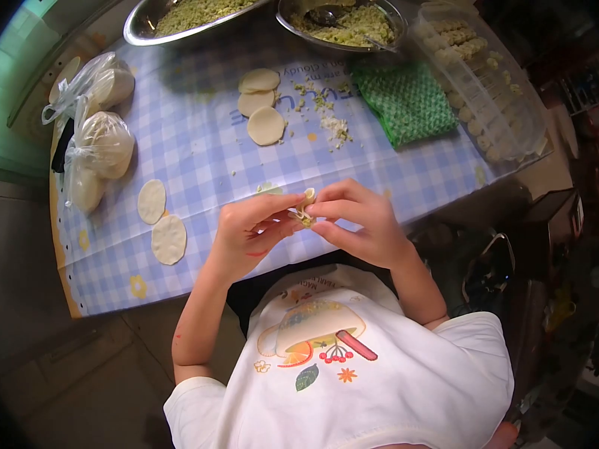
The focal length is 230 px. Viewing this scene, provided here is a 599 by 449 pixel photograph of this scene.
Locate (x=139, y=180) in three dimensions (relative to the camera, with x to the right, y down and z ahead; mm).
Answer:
(-228, -60, 266)

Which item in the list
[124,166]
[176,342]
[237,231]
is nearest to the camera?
[237,231]

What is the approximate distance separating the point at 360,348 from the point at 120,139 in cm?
40.9

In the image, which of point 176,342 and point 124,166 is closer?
point 176,342

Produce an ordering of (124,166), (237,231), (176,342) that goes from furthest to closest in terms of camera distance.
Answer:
1. (124,166)
2. (176,342)
3. (237,231)

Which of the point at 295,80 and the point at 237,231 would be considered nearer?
the point at 237,231

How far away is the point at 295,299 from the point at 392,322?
0.144 meters

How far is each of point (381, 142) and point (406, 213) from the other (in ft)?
0.321

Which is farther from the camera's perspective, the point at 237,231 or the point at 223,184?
the point at 223,184

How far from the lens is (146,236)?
0.870ft

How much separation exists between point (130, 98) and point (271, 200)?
0.343 m

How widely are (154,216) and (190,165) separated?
0.085 metres

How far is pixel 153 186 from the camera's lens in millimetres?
266

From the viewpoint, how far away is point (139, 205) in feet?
0.871

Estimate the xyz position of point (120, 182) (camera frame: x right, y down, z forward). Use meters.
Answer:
(-0.269, -0.060, 0.265)

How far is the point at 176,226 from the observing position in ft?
0.872

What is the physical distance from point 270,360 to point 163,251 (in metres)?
0.191

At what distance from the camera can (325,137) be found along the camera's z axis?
0.896ft

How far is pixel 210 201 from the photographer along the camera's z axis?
0.267 metres

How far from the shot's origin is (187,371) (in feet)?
0.730

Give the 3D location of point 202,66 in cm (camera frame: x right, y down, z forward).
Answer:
(-15.4, -24.7, 27.3)

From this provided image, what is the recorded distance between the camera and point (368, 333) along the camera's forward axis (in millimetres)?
223

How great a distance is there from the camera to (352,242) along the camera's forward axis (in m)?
0.190
